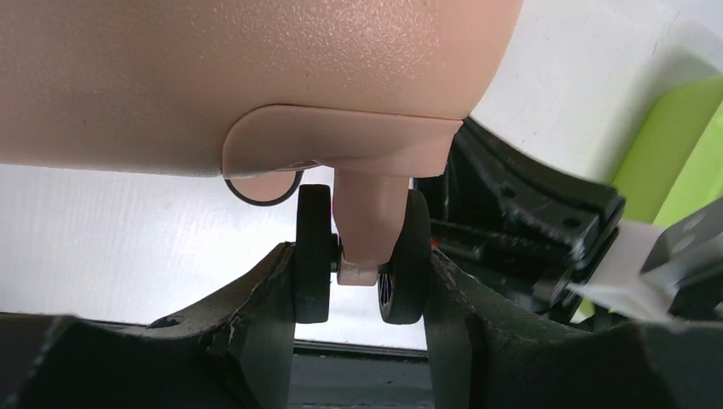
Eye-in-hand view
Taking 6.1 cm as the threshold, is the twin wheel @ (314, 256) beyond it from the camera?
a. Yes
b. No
a

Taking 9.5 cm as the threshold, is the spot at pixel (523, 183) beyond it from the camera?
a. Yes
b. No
a

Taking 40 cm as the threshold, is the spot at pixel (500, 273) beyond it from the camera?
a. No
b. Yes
a

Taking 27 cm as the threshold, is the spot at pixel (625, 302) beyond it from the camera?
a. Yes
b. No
b

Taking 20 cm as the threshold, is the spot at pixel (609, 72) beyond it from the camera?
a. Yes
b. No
a

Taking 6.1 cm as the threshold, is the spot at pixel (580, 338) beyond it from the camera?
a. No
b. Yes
a

